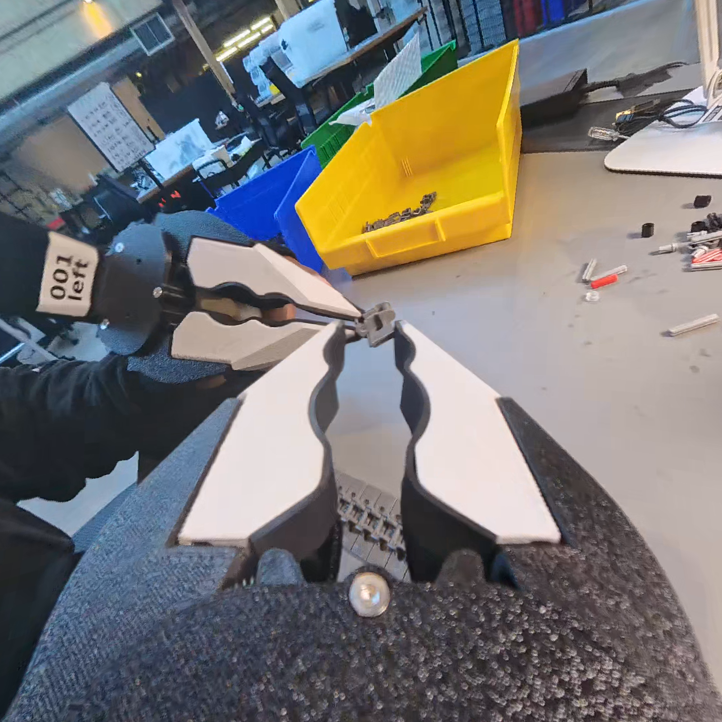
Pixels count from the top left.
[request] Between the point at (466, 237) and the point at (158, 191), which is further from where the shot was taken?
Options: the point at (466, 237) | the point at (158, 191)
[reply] the point at (158, 191)
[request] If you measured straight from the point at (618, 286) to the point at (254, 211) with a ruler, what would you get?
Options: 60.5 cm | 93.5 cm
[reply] 60.5 cm
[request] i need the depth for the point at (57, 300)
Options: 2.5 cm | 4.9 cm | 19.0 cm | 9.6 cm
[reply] 19.0 cm
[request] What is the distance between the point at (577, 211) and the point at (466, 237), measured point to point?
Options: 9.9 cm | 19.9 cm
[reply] 9.9 cm
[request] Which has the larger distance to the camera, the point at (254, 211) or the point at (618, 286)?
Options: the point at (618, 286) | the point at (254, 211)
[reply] the point at (254, 211)
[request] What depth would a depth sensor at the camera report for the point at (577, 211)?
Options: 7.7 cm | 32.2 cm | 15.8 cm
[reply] 32.2 cm
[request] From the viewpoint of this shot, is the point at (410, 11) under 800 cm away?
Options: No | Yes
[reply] Yes
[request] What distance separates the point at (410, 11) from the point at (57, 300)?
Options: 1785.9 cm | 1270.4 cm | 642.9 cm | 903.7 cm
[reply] 642.9 cm
